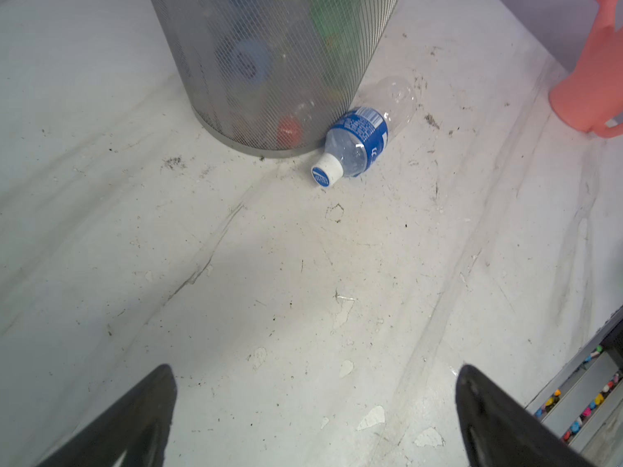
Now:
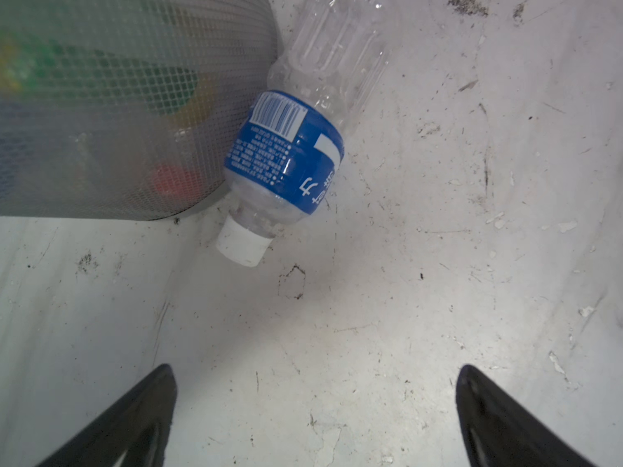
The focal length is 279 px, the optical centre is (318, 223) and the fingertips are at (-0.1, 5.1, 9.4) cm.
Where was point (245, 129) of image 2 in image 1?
[353, 115]
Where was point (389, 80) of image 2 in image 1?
[398, 136]
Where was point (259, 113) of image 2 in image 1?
[361, 112]
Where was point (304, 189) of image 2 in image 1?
[372, 152]
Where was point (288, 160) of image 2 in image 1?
[372, 135]
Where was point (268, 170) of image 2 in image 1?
[364, 134]
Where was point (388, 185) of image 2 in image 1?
[393, 179]
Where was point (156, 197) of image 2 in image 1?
[279, 130]
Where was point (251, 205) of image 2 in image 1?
[338, 154]
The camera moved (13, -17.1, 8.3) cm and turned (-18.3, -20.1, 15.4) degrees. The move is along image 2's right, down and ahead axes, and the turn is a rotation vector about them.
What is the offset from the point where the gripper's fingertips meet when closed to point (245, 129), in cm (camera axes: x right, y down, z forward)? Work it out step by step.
Match in image 1: (353, 115)
Lens distortion: small
Corrected for the turn = (353, 115) rotated by (18.3, 20.1, -15.4) degrees = (425, -51)
Parallax in x = 425 - 245 = 180 px
Pixels from centre = 425 - 318 = 107 px
Depth = (focal length × move right - pixels from centre × move ahead) / parallax = (279 × 13 - 107 × 8.3) / 180 = (3627 - 888.1) / 180 = 2738.9 / 180 = 15.2 cm
Right of the camera ≈ -4.0 cm
Down from the camera ≈ -4.8 cm
Offset = (right, down, depth) - fingertips = (-4.0, -4.8, 15.2) - (-0.1, 5.1, 9.4) = (-3.9, -9.9, 5.8) cm
Between the fingers? no
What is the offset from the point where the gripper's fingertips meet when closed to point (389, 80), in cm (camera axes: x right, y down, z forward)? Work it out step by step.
Match in image 1: (398, 136)
Lens distortion: small
Corrected for the turn = (398, 136) rotated by (18.3, 20.1, -15.4) degrees = (499, -52)
Parallax in y = -52 - 80 = -132 px
Pixels from centre = -52 - 223 = -275 px
Depth = (focal length × move down - pixels from centre × move ahead) / parallax = (279 × (-17.1) - (-275) × 8.3) / (-132) = (-4770.9 - (-2282.5)) / (-132) = -2488.4 / (-132) = 18.9 cm
Right of the camera ≈ 4.8 cm
Down from the camera ≈ -9.1 cm
Offset = (right, down, depth) - fingertips = (4.8, -9.1, 18.9) - (-0.1, 5.1, 9.4) = (4.9, -14.2, 9.5) cm
Between the fingers? no
